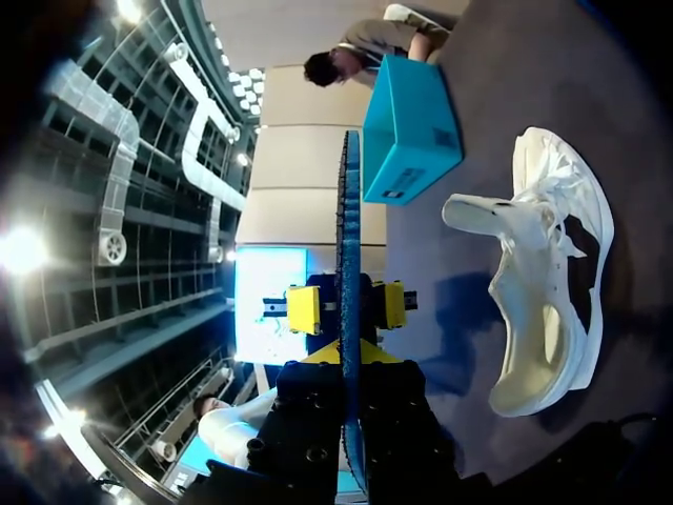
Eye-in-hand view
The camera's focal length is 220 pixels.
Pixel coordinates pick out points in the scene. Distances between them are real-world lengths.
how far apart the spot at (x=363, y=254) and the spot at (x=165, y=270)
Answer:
Close to 4890 mm.
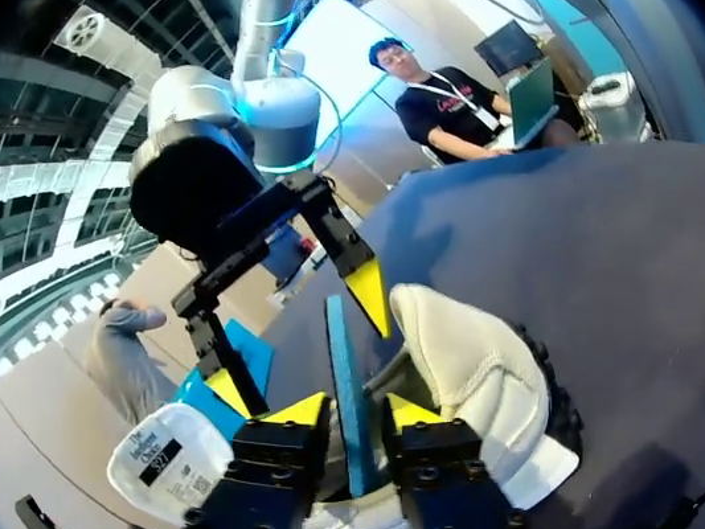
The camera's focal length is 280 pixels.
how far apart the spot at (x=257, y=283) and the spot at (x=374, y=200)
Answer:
Close to 1370 mm.
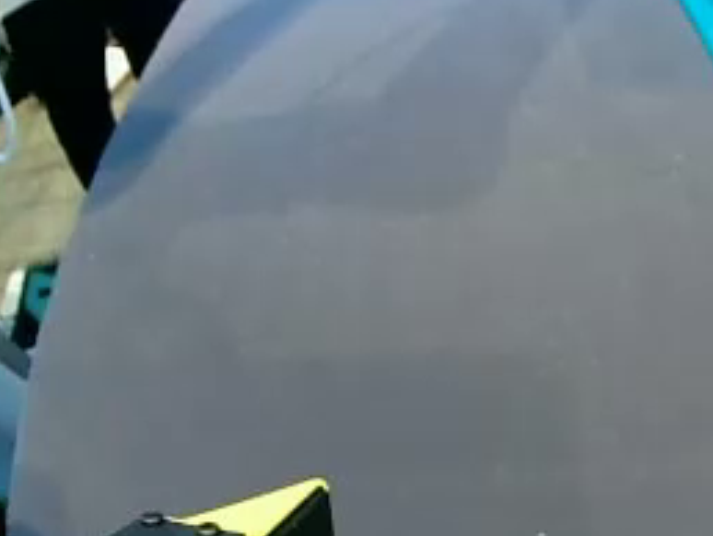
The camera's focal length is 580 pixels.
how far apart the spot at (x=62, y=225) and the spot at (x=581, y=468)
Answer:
Close to 1826 mm.
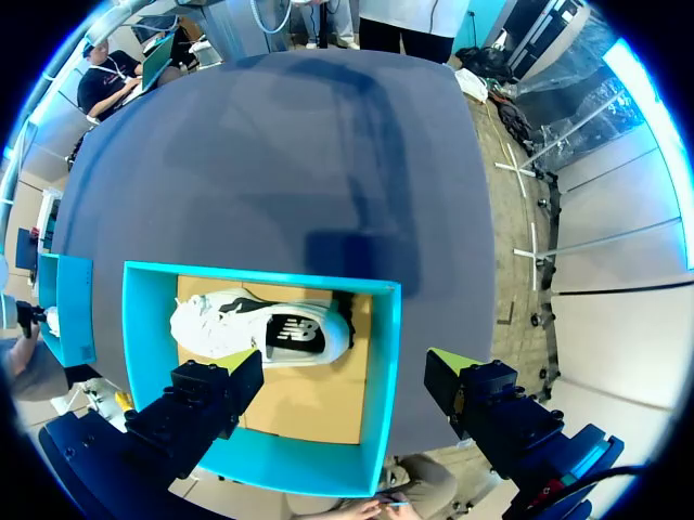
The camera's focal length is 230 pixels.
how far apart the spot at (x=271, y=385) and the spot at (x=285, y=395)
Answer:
Close to 30 mm.
